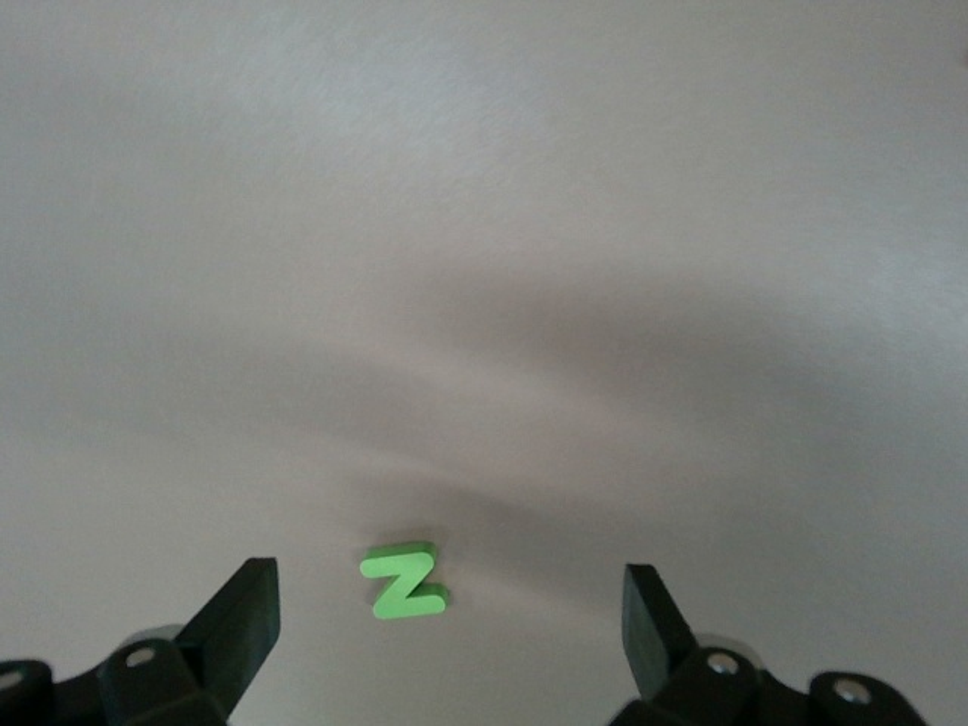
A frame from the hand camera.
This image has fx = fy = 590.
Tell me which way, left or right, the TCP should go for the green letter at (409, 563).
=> left
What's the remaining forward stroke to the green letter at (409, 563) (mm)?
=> 79 millimeters
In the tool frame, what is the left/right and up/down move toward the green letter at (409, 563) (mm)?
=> left by 23 millimeters, down by 26 millimeters
